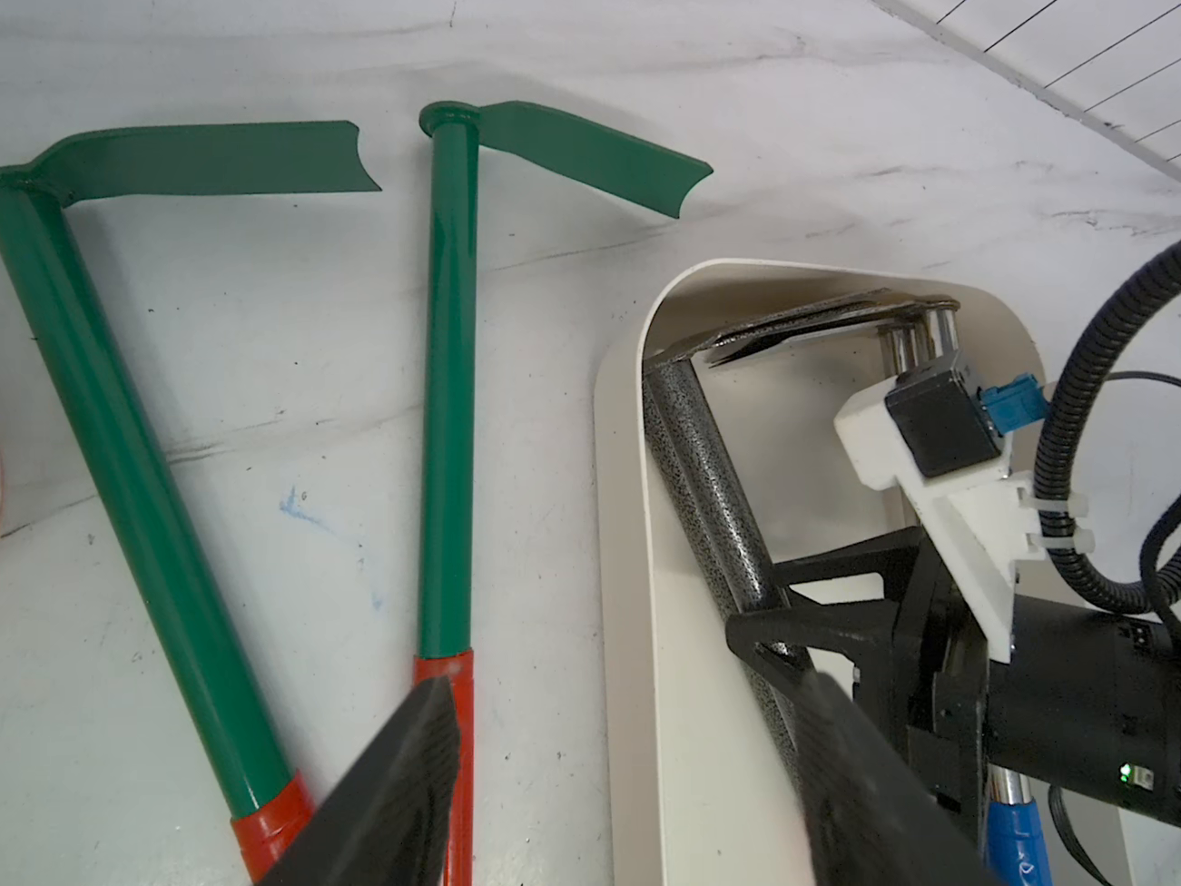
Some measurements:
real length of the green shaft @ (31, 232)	8.8 inches
